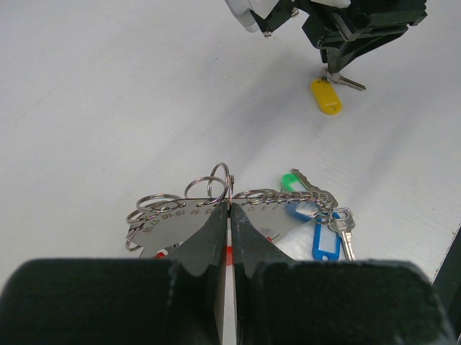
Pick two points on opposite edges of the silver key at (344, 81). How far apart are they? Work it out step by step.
True span ≈ 4.9 cm
Opposite edges: (322, 73), (365, 89)
Span in the image = √((365 − 322)² + (89 − 73)²) = 46 px
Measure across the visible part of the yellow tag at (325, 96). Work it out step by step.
True span ≈ 2.2 cm
Opposite edges: (317, 101), (335, 92)
Span in the image = √((335 − 317)² + (101 − 92)²) = 20 px
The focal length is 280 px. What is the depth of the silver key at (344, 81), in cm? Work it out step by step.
Distance = focal length × true span ÷ span in the image = 280 × 4.9 ÷ 46 = 29.8 cm
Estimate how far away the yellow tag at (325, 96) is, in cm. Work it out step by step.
Distance = focal length × true span ÷ span in the image = 280 × 2.2 ÷ 20 = 30.8 cm
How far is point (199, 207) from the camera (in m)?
0.15
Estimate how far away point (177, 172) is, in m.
0.28
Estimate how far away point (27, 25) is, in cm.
40.8
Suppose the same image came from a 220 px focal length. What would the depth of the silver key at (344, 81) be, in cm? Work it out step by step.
Distance = focal length × true span ÷ span in the image = 220 × 4.9 ÷ 46 = 23.4 cm
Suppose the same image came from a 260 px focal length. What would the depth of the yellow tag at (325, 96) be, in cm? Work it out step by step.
Distance = focal length × true span ÷ span in the image = 260 × 2.2 ÷ 20 = 28.6 cm
